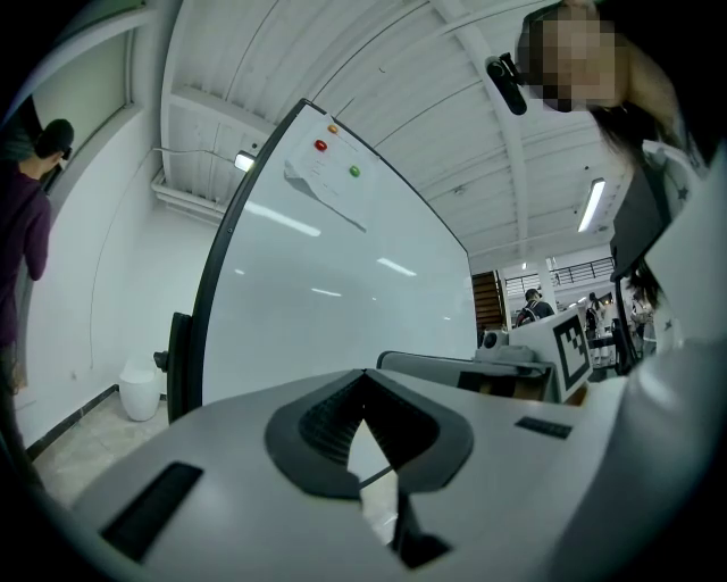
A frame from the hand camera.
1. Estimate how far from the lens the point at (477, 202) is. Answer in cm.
195.2 cm
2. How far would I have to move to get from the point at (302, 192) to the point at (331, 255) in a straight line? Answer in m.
0.122 m
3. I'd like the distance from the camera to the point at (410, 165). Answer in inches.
63.2 in
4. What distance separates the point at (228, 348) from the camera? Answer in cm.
16.3 cm
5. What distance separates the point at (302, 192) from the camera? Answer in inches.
10.4 in
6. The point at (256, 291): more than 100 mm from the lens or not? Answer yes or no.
Yes
